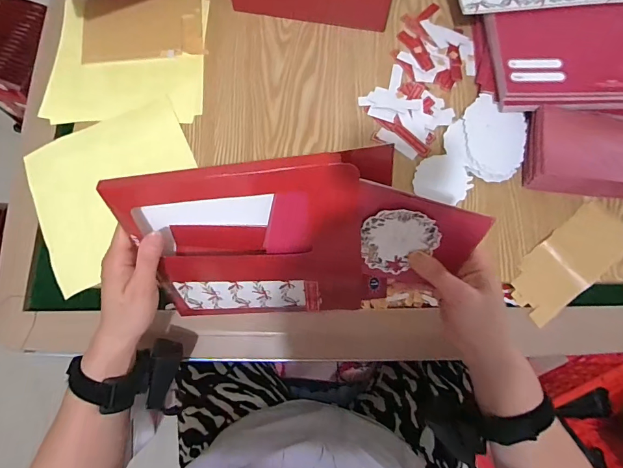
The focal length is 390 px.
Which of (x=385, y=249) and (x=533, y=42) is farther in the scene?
(x=533, y=42)

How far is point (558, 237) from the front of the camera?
46.7 cm

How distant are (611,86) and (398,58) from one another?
0.836ft

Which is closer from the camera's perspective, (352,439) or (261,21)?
(352,439)

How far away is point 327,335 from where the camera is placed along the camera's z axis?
1.578 feet

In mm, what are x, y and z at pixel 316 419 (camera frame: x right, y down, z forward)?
(7, 251, 522)

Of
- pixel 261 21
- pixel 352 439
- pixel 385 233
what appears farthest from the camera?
pixel 261 21

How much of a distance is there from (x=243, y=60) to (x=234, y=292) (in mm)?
341

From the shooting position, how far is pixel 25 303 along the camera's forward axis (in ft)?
1.453

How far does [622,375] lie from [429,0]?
2.127 feet

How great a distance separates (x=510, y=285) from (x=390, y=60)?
0.336m

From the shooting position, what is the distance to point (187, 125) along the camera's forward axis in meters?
0.511

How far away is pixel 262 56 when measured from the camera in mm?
546

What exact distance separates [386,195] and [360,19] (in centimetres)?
36.0

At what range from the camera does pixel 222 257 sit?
0.362 meters

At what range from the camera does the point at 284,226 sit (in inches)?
12.87

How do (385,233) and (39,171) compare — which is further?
(39,171)

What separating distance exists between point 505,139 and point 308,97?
0.259 m

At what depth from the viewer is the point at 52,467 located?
328 millimetres

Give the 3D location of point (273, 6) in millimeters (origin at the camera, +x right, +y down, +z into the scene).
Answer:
(-55, -322, 552)

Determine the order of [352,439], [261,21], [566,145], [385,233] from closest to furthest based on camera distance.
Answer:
[385,233] → [566,145] → [352,439] → [261,21]

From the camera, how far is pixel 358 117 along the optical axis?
522mm

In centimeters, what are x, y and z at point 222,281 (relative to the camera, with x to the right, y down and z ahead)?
(-8.6, 4.6, 37.4)
